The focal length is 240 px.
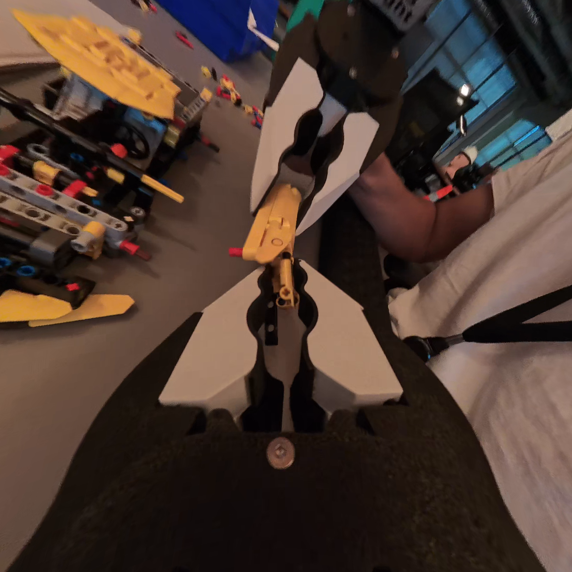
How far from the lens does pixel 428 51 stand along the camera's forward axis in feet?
15.827

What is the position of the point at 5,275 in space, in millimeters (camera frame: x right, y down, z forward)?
(-109, -4, 94)

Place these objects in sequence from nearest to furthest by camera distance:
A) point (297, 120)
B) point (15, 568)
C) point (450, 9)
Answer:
point (15, 568) < point (297, 120) < point (450, 9)

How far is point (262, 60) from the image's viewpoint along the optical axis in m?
0.583

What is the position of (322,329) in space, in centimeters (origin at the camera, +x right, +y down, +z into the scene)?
(1.3, 1.5, 8.6)

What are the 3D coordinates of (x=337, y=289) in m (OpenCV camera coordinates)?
(0.023, 0.002, 0.108)

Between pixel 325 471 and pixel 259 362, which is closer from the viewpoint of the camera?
pixel 325 471

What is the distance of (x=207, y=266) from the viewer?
0.597 ft

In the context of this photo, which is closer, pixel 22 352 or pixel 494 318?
pixel 22 352

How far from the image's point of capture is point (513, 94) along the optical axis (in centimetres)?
463.5

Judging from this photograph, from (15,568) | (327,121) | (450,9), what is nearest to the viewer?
(15,568)

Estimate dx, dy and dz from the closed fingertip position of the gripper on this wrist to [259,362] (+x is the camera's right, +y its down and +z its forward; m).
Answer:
(-0.008, 0.038, -0.079)

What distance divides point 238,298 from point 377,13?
0.707 feet

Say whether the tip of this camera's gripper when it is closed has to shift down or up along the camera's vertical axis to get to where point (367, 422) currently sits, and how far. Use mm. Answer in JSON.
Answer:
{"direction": "down", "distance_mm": 49}

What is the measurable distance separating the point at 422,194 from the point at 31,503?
414.5 cm

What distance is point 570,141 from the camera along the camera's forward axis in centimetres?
28.5

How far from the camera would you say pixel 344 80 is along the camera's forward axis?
0.534 ft

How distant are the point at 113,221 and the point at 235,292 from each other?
0.082 m

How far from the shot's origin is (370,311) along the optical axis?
24.7cm

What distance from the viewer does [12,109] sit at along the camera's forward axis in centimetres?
11.3

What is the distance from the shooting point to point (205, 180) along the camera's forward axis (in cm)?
23.0

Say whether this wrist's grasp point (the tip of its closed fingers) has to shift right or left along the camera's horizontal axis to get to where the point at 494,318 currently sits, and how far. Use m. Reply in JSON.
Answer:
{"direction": "right", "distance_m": 0.201}

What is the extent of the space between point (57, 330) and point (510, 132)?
22.752ft

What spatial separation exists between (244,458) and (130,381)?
4.1cm

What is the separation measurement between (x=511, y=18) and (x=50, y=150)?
6561mm

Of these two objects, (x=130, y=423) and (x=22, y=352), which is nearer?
(x=130, y=423)

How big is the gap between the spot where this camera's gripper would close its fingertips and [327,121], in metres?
0.121
